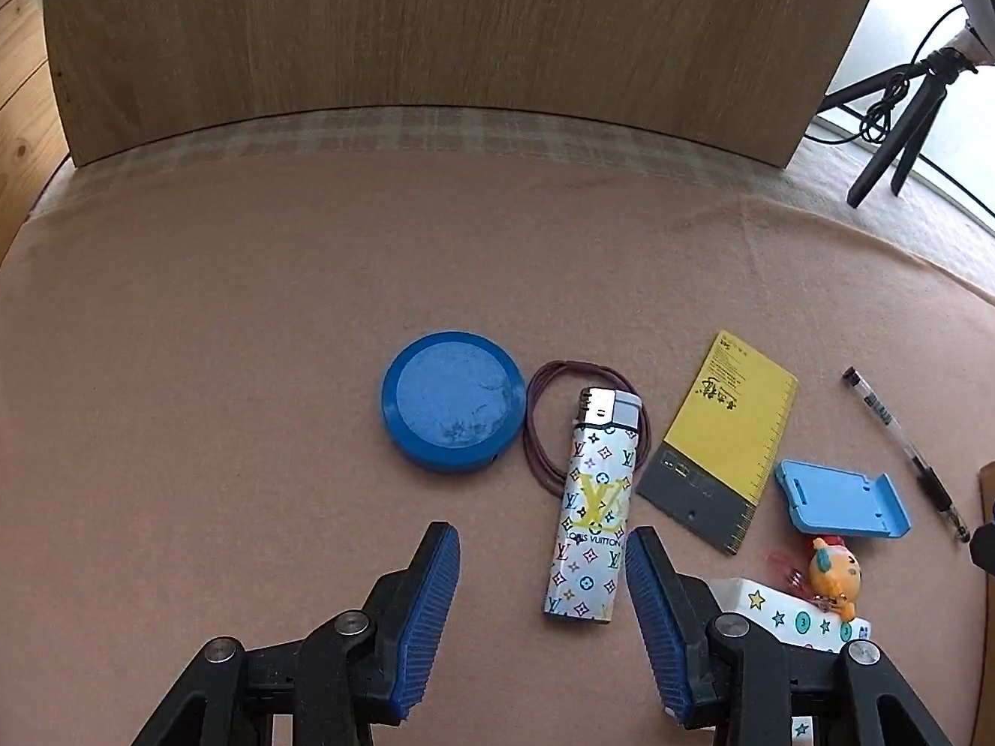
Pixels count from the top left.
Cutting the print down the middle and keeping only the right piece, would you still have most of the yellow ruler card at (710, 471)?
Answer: yes
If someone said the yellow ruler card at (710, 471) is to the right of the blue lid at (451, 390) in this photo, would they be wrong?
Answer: no
